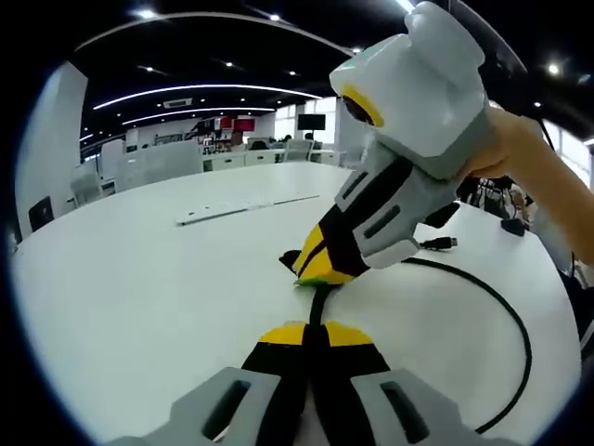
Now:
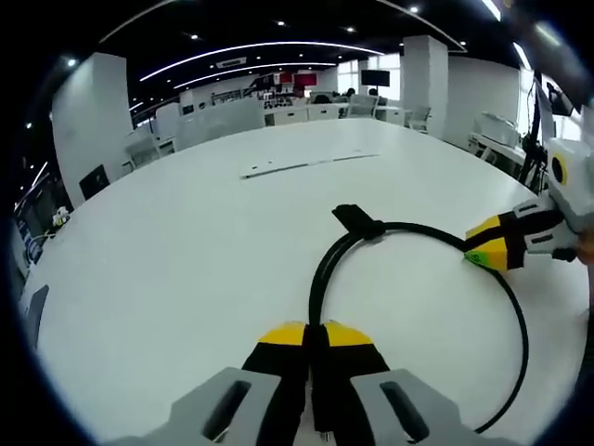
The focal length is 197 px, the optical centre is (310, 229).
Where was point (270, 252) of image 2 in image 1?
[214, 309]
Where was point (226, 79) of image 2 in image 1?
[171, 121]
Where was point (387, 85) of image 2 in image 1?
[323, 128]
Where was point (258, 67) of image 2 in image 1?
[201, 110]
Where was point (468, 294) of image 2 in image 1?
[444, 317]
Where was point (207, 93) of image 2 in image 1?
[151, 134]
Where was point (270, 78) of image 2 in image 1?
[211, 123]
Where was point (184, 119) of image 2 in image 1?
[127, 158]
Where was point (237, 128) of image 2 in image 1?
[175, 172]
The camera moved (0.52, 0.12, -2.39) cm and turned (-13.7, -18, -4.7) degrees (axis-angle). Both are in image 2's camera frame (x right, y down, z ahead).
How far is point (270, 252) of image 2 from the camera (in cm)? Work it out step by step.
In image 1: (214, 309)
Lens distortion: too large to triangulate
Estimated depth ≈ 18.2 cm
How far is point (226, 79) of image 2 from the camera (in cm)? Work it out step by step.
In image 1: (171, 121)
Lens distortion: too large to triangulate
Estimated depth ≈ 468.6 cm
